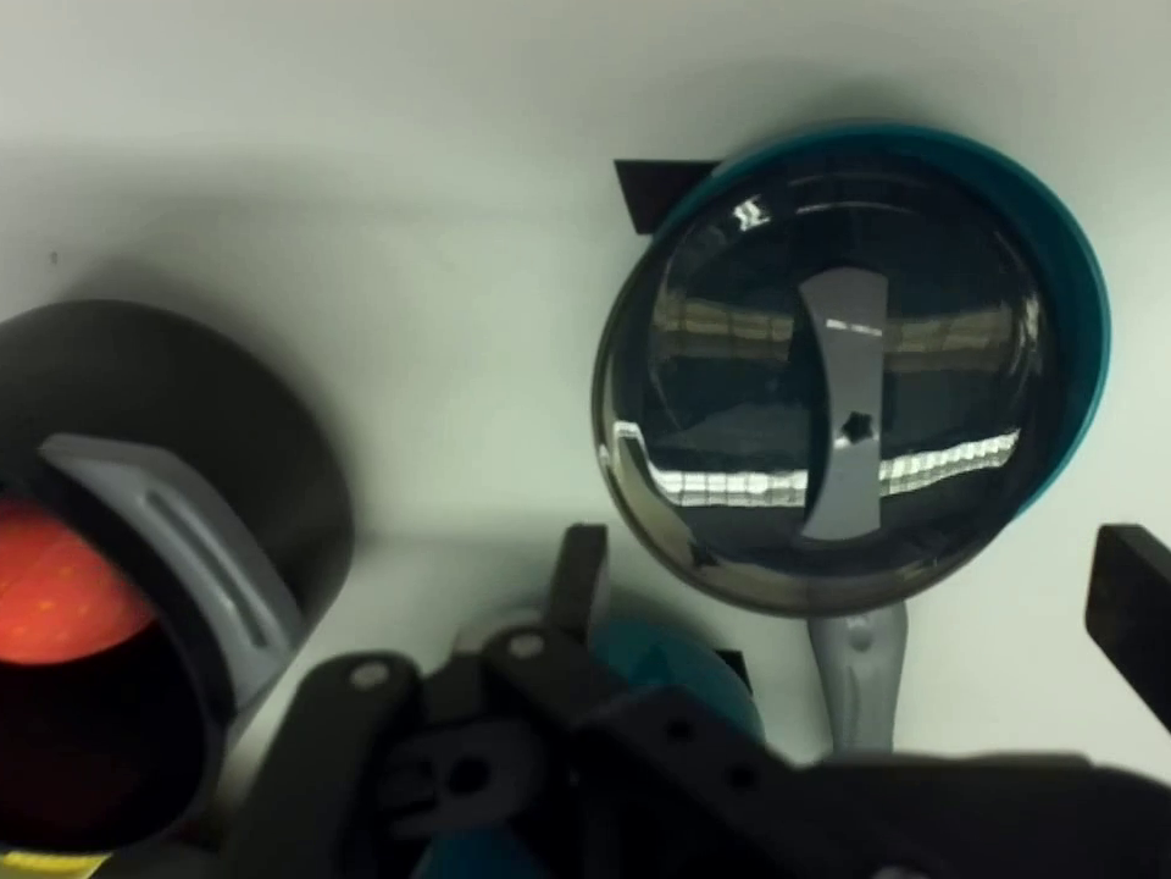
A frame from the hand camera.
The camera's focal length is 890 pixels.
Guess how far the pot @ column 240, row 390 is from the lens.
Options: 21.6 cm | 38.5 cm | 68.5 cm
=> 21.6 cm
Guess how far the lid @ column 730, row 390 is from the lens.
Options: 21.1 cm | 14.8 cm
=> 21.1 cm
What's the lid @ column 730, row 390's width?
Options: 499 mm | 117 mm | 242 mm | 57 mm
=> 117 mm
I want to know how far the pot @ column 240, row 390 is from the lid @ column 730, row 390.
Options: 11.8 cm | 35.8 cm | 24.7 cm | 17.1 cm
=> 11.8 cm
